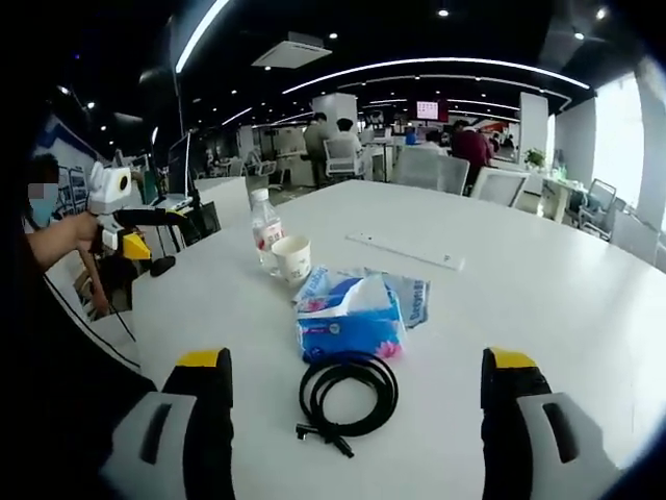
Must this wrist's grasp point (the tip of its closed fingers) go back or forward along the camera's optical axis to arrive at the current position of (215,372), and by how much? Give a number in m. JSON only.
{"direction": "back", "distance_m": 0.058}

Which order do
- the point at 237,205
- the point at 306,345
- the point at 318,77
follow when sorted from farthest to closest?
the point at 318,77 > the point at 237,205 > the point at 306,345

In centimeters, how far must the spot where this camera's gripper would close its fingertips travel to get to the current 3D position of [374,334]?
14.7

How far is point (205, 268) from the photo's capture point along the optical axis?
49.2 cm

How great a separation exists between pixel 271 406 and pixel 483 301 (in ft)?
1.226

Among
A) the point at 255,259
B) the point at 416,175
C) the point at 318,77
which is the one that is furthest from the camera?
the point at 318,77

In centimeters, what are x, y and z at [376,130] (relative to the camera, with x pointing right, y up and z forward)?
(39.5, 187.4, 298.1)

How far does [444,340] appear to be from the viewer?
0.934ft

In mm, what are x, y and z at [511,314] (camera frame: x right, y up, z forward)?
(284, -106, 303)

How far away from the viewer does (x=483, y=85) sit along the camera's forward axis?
302.6 cm

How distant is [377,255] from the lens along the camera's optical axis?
0.497 metres

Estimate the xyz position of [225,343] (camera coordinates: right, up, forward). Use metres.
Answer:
(-0.201, -0.144, 0.294)

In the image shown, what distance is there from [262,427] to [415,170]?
1.246m

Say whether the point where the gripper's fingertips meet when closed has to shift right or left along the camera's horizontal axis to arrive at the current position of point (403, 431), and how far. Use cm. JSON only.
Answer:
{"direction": "right", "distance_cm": 4.7}

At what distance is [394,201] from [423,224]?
0.237m

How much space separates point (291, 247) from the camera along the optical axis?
422 mm

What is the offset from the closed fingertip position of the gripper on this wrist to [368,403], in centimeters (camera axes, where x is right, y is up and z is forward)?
(1.0, -11.9, 8.7)

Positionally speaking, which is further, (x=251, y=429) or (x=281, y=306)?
(x=281, y=306)

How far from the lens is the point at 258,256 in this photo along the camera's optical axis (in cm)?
52.4

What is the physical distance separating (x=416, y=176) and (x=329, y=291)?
0.977 m

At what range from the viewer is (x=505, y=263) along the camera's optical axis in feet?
1.426

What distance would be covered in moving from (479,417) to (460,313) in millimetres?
182

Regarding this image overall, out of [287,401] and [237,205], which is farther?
[237,205]

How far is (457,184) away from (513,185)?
33.6cm

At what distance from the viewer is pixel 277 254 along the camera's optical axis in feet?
1.224

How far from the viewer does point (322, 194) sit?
3.217ft
